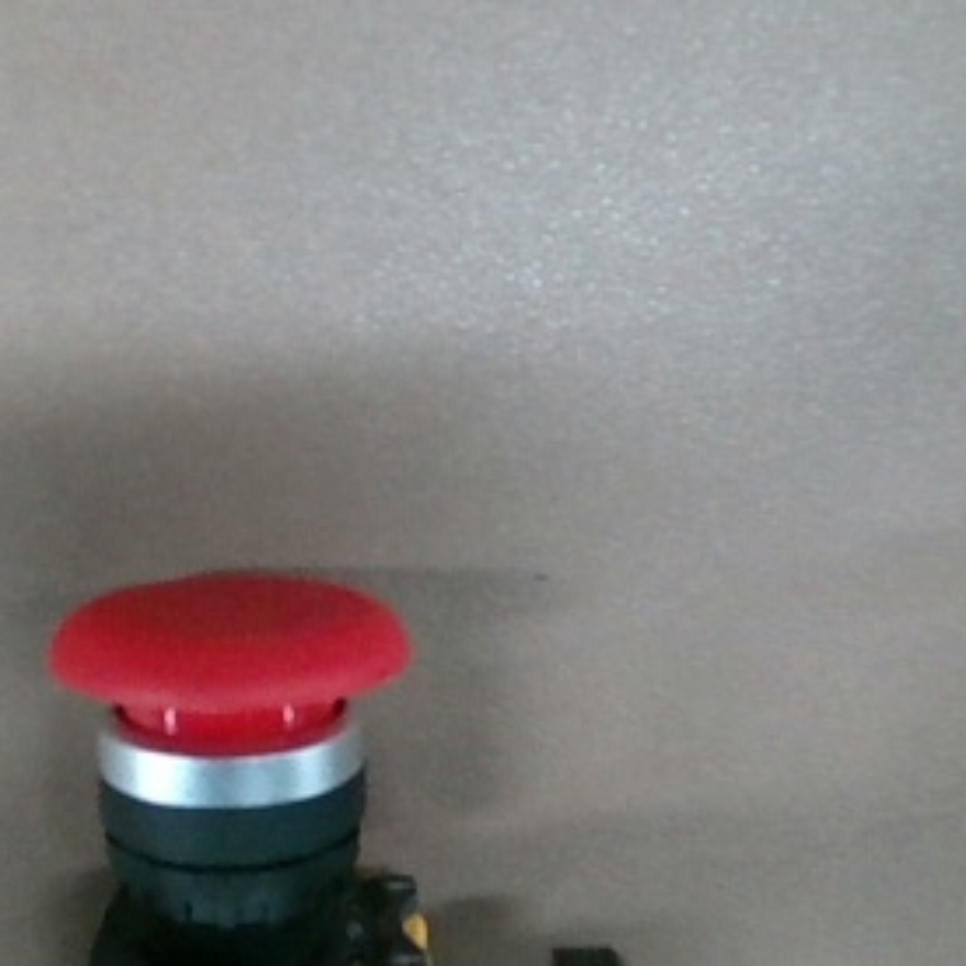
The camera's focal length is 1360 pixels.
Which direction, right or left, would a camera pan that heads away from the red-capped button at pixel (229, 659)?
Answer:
Right.
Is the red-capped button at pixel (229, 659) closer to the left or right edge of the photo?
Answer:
Left.
